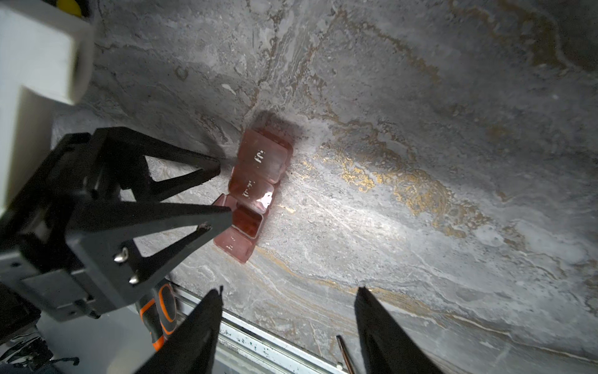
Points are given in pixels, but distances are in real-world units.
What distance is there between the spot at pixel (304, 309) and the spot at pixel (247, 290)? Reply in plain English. Somewhere around 6.8 centimetres.
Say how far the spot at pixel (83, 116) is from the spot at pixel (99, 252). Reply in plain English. It comes to 24.1 centimetres.
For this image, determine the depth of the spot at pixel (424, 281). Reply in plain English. It's 16.5 centimetres away.
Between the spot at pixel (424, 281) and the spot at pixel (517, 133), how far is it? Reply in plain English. About 11.2 centimetres.
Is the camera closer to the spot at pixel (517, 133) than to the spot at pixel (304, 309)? Yes
